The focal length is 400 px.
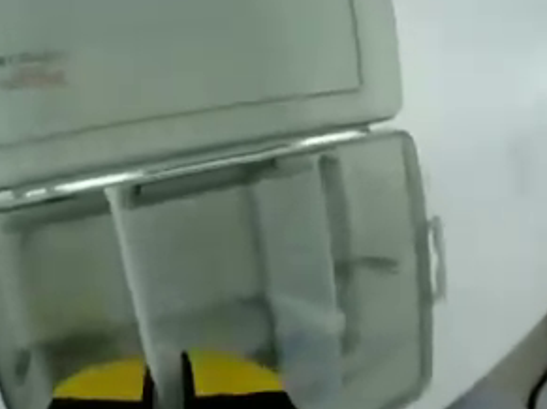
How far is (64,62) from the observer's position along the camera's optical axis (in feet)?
0.33

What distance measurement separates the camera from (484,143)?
25.6cm

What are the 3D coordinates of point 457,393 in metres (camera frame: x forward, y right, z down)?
(0.254, 0.148, 0.137)

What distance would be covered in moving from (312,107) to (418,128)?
0.11 meters

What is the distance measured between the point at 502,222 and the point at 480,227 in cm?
3.5

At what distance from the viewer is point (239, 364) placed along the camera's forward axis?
0.312 feet

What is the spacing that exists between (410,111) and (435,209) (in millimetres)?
58

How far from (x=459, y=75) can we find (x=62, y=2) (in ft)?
0.80

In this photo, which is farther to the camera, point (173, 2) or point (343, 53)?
point (343, 53)

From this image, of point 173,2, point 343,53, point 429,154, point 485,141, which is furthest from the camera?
point 485,141

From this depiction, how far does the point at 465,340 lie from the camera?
0.25m

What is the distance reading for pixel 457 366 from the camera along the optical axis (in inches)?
9.82

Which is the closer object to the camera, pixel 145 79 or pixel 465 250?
pixel 145 79

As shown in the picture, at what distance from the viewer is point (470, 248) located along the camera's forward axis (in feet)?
0.81

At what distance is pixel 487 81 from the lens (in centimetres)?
26.3

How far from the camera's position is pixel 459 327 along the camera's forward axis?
0.25 metres

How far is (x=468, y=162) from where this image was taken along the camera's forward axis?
0.25 meters

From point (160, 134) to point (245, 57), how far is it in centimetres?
3.9

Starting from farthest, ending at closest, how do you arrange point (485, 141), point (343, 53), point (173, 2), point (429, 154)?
point (485, 141)
point (429, 154)
point (343, 53)
point (173, 2)

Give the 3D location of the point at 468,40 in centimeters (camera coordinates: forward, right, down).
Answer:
(25.6, 15.4, -11.4)

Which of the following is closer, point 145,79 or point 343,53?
point 145,79

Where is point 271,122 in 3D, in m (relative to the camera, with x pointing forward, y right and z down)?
(0.135, 0.000, -0.028)
